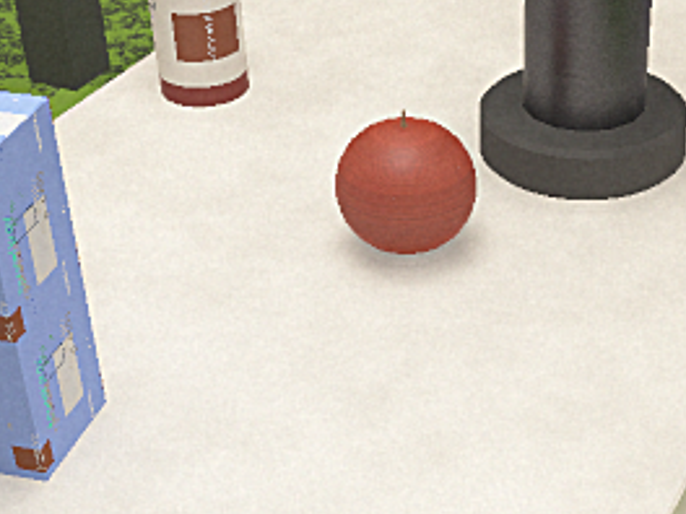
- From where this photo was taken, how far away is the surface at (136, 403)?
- Approximately 78.3 centimetres
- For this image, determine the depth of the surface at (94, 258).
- Approximately 90.3 centimetres
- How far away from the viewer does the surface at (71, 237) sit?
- Approximately 72.9 centimetres
